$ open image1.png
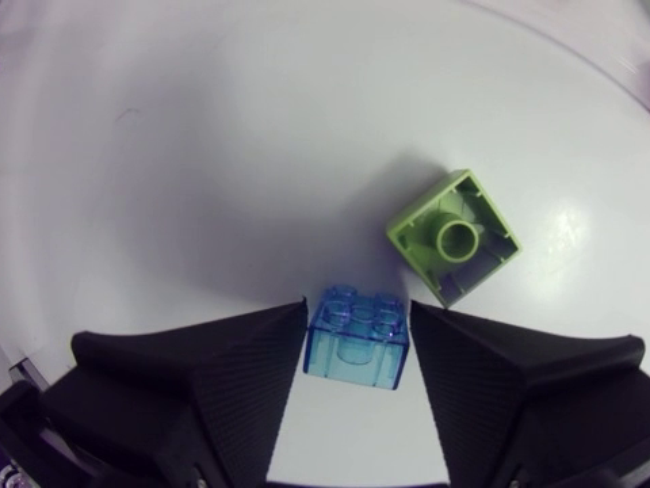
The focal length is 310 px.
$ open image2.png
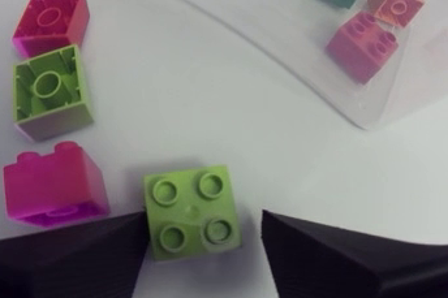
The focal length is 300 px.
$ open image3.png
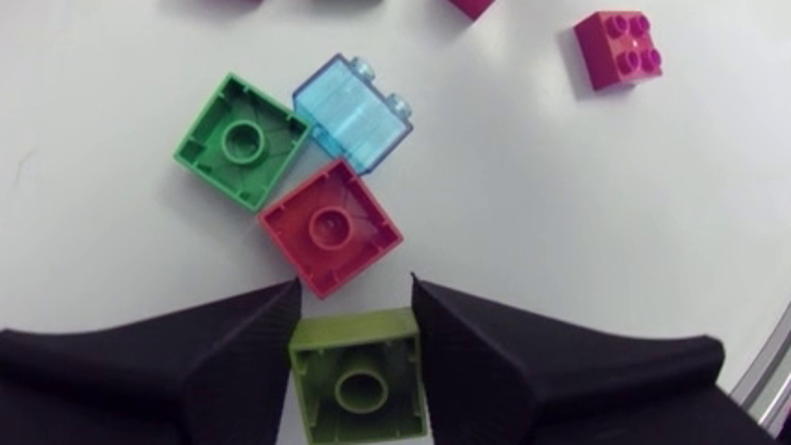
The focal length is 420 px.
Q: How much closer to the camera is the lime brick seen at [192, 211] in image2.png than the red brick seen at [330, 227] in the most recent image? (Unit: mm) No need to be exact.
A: 25 millimetres.
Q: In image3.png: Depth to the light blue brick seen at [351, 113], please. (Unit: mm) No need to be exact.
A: ~120 millimetres.
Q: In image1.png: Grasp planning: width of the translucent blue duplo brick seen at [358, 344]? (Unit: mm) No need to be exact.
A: ~36 millimetres.
